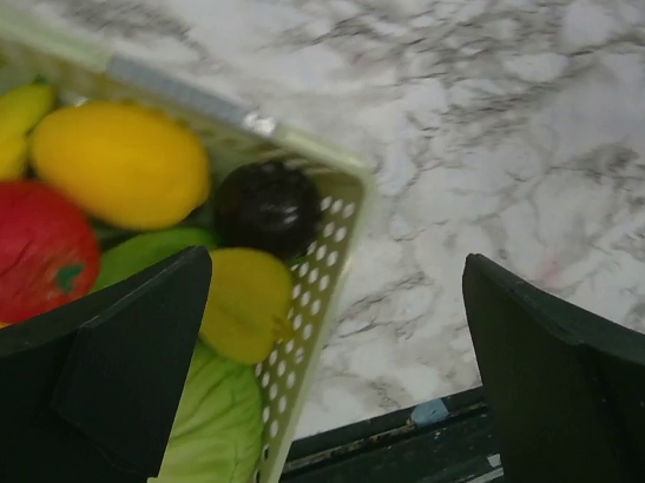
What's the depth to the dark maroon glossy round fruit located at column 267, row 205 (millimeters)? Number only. 258
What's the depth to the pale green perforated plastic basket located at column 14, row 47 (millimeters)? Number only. 199
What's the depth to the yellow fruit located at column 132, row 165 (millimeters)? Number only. 225
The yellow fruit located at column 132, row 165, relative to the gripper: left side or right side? left
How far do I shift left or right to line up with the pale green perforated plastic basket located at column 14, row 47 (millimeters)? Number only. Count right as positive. -141
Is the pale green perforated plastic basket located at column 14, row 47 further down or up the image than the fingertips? up
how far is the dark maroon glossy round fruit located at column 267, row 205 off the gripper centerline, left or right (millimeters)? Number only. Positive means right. -41
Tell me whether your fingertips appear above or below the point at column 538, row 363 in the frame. above
